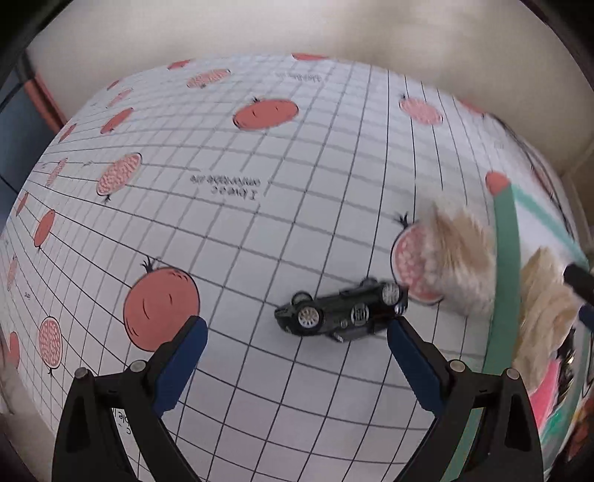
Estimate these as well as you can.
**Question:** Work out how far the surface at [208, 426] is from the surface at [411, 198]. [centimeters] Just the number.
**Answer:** 23.1

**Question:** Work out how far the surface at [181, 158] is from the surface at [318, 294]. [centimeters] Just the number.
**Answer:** 18.4

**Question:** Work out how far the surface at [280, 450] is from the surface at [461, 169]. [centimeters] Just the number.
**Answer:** 29.7

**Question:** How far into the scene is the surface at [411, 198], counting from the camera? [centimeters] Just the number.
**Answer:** 17.0

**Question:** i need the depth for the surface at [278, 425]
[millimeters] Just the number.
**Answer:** 113

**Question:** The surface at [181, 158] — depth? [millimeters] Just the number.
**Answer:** 192

